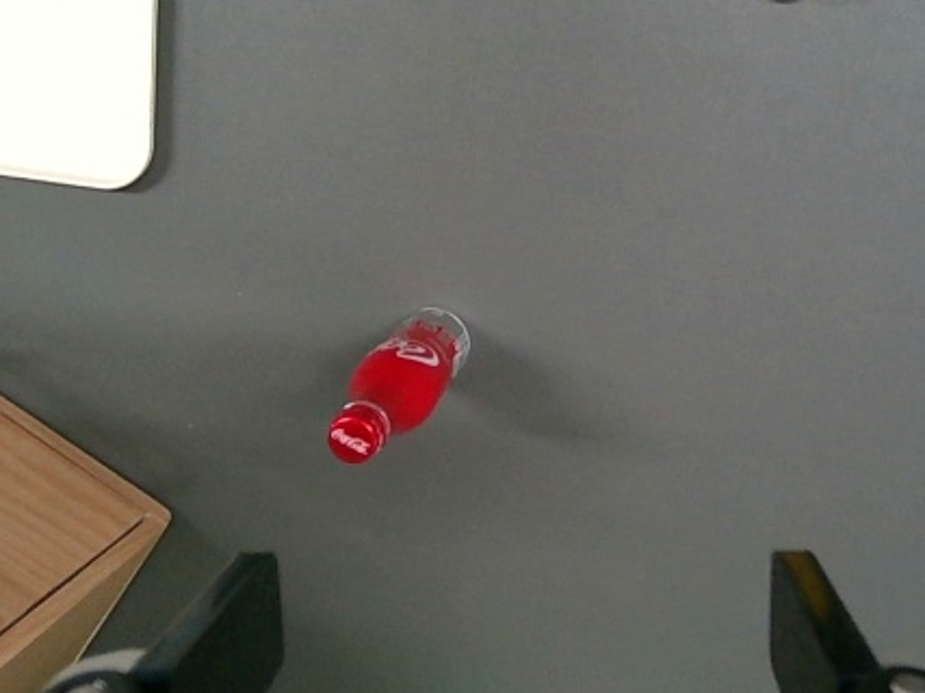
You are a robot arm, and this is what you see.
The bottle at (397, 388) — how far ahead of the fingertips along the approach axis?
31.8 cm.

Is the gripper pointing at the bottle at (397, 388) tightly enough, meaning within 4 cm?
No.

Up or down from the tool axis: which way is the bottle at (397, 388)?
Down.

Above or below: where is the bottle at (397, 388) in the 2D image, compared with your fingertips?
Above.

